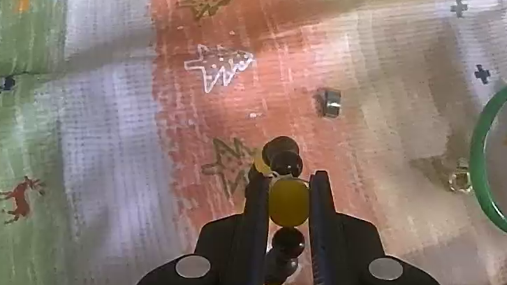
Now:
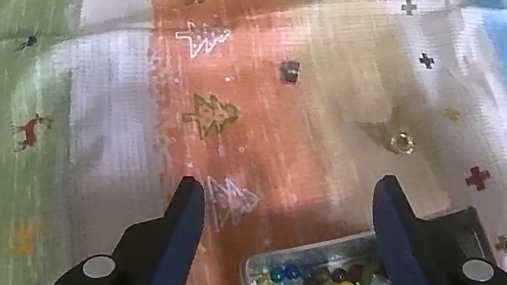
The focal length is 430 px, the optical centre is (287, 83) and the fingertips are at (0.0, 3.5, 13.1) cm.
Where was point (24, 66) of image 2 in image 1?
[2, 119]
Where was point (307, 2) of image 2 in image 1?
[343, 9]
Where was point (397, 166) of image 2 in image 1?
[458, 210]
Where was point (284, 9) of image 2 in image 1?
[316, 20]
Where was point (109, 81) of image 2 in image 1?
[109, 134]
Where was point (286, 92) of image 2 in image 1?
[326, 128]
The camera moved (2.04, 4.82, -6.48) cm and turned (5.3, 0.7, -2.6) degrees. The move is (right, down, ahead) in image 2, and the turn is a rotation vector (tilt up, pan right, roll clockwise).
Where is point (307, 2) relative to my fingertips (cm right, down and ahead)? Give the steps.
Match in image 1: (343, 9)
Lens distortion: small
With the camera's turn undone = (343, 9) rotated by (-5.3, -0.7, 2.6) degrees = (339, 52)
Disparity in y = 52 - 2 = 50 px
Pixels from centre = 52 - 83 = -31 px
Depth = (focal length × move down - pixels from centre × move ahead) / disparity = (430 × 4.82 - (-31) × (-6.48)) / 50 = (2072.6 - 200.88) / 50 = 1871.72 / 50 = 37.4 cm
Right of the camera = (x - centre x) × depth / focal length = (307 - 287) × 37.4 / 430 = 1.7 cm
Down from the camera = (y - centre y) × depth / focal length = (2 - 83) × 37.4 / 430 = -7.0 cm
Offset = (right, down, depth) - fingertips = (1.7, -7.0, 37.4) - (0.0, 3.5, 13.1) = (1.7, -10.5, 24.3) cm
Would closing now pinch that exact spot? no
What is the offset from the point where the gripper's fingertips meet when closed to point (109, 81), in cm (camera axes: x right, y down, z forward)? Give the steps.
Match in image 1: (109, 134)
Lens distortion: large, but it mostly cancels out here
With the camera's turn undone = (109, 134) rotated by (-5.3, -0.7, 2.6) degrees = (97, 167)
Disparity in y = 167 - 81 = 86 px
Pixels from centre = 167 - 83 = 84 px
Depth = (focal length × move down - pixels from centre × move ahead) / disparity = (430 × 4.82 - 84 × (-6.48)) / 86 = (2072.6 - (-544.32)) / 86 = 2616.92 / 86 = 30.4 cm
Right of the camera ≈ -13.3 cm
Down from the camera ≈ -0.1 cm
Offset = (right, down, depth) - fingertips = (-13.3, -0.1, 30.4) - (0.0, 3.5, 13.1) = (-13.3, -3.6, 17.3) cm
Would closing now pinch that exact spot? no
